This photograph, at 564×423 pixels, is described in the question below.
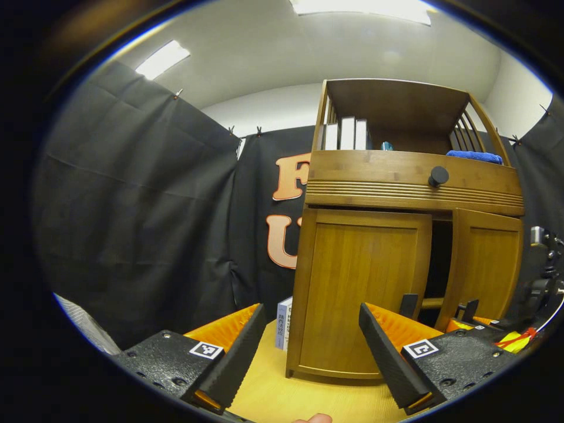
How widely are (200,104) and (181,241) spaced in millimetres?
2670

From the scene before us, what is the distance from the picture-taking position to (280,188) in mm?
1080

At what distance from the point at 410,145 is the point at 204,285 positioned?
1339mm

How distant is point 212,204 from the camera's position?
1.082 meters

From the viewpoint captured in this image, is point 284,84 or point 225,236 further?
point 284,84

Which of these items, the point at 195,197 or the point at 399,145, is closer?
the point at 399,145

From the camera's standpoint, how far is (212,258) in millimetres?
1014

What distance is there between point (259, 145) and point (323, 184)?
100.7cm

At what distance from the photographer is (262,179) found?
1.164 meters

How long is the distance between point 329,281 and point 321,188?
0.223 meters

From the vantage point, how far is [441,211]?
276 mm

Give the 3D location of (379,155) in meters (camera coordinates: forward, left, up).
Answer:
(0.357, -0.209, 0.142)

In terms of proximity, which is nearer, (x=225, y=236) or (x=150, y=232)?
(x=150, y=232)

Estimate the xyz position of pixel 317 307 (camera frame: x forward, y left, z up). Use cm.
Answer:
(34.6, -6.8, -23.2)

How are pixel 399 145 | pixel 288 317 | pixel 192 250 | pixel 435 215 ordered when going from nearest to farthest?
pixel 435 215 < pixel 288 317 < pixel 399 145 < pixel 192 250

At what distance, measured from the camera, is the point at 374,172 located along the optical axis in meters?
0.353

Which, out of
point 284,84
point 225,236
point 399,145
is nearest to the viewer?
point 399,145

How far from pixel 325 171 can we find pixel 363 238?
0.603 ft

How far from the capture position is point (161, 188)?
807mm

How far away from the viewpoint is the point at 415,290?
0.269 meters

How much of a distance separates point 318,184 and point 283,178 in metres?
0.702

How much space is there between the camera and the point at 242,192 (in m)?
1.188

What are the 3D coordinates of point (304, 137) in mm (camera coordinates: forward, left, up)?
(1089, -123, 524)
